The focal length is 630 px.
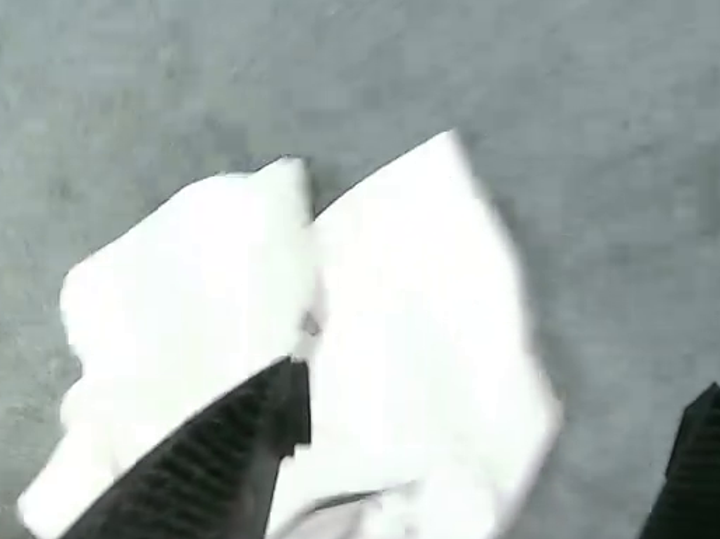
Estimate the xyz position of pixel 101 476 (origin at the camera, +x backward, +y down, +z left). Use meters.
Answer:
(-0.287, 0.094, 0.117)

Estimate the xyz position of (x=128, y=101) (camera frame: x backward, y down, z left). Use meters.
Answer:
(-0.254, -0.067, 0.092)

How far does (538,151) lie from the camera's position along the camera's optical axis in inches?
9.45

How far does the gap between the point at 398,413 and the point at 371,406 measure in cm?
1.2

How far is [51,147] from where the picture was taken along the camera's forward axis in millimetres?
262

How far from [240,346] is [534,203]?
5.24 inches

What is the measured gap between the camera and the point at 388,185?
0.811ft

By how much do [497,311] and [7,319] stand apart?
21.3cm

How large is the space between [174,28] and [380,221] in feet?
0.356

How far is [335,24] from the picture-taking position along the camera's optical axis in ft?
0.785

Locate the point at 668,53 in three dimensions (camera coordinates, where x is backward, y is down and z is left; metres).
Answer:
(-0.229, -0.076, -0.109)

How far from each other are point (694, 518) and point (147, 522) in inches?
2.95

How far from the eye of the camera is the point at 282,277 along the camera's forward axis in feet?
0.857

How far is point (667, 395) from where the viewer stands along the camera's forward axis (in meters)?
0.253

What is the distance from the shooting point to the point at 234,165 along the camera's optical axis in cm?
25.4

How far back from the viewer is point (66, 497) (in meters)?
0.291

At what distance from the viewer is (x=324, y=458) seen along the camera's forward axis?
0.900 feet

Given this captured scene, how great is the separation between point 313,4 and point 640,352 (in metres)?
0.183
